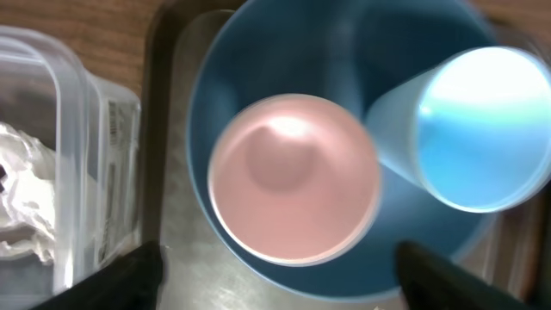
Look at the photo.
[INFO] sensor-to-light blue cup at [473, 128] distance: 16.3cm
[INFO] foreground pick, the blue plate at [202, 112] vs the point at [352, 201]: the point at [352, 201]
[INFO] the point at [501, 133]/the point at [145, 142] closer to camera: the point at [501, 133]
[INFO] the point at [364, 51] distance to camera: 20.1cm
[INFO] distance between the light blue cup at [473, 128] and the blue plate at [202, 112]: 15.9cm
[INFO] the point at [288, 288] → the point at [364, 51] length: 16.9cm
